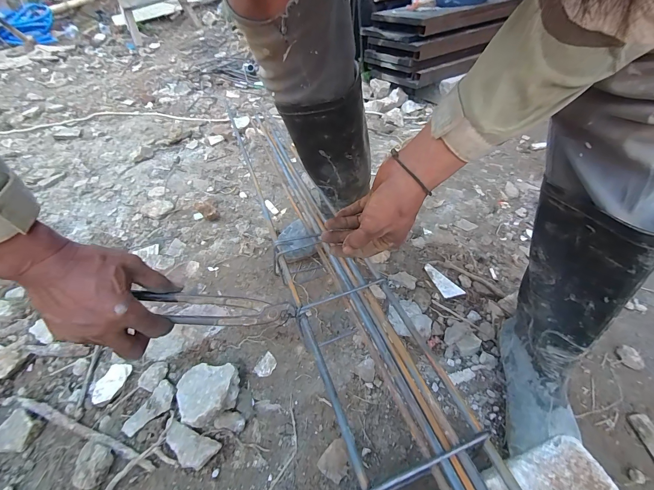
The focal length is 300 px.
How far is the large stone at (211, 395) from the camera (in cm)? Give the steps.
Opposite edges: (202, 363), (202, 428)
Real size ~ 11.0 cm
Size in pixels = 428 - 363 = 65 px
Distance from the camera = focal length * real size / size in pixels = 300 * 11.0 / 65 = 50.8 cm
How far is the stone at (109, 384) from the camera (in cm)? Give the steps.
Opposite edges: (128, 364), (93, 404)
Real size ~ 9.7 cm
Size in pixels = sqrt((128 - 93)**2 + (404 - 364)**2) = 53 px
Distance from the camera = focal length * real size / size in pixels = 300 * 9.7 / 53 = 54.9 cm
